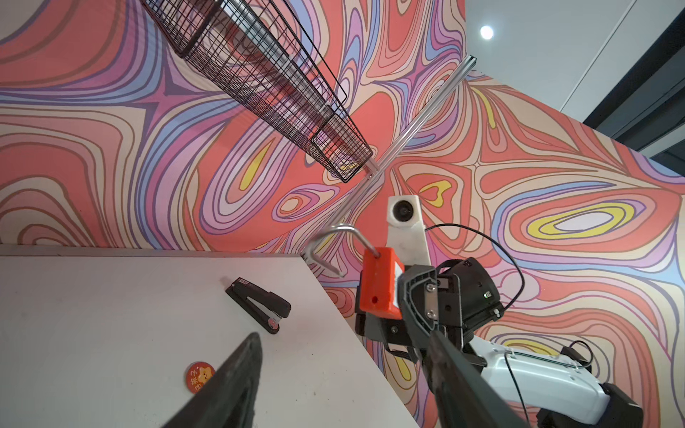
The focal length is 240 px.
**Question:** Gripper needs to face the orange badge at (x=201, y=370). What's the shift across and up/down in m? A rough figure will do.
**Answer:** left: 0.23; down: 0.31

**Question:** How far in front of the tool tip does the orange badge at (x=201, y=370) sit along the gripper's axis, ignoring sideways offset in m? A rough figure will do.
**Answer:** 0.18

